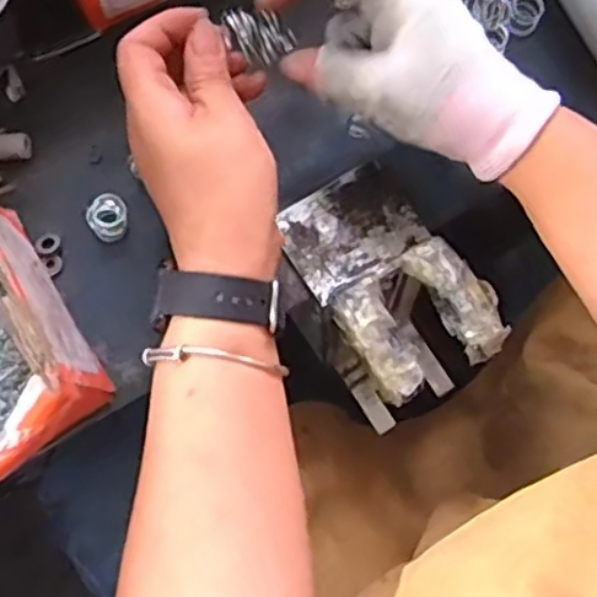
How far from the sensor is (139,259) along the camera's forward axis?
1.421 feet

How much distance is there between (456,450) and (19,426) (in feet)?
1.275

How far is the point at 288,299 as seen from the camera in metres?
0.425

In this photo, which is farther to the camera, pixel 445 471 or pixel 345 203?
pixel 445 471

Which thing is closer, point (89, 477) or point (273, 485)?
point (273, 485)

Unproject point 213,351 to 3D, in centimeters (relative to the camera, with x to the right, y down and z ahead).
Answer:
(-3.8, 2.4, 33.8)

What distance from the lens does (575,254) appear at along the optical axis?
1.273 ft

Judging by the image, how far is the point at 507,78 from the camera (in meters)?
0.369

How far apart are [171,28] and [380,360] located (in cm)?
19.1

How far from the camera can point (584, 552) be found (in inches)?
11.81

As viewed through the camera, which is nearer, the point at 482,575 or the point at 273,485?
the point at 482,575

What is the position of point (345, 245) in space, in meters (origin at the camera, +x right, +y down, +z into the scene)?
(0.027, -0.030, 0.426)

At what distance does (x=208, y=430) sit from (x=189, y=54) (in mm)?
178

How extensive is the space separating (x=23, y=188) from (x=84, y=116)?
0.057 m

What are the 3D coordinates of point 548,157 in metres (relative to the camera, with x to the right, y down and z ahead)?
(0.124, -0.070, 0.373)

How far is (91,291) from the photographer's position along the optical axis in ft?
1.404

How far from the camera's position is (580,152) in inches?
14.59

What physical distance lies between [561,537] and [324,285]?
7.03 inches

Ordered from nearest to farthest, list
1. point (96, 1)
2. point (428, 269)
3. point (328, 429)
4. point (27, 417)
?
1. point (27, 417)
2. point (428, 269)
3. point (96, 1)
4. point (328, 429)

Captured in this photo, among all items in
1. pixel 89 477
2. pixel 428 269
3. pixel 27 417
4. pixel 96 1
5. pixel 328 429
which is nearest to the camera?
pixel 27 417

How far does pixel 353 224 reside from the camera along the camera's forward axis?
0.430 m

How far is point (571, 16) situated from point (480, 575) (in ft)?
1.120

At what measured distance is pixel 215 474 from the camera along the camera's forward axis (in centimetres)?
33.0
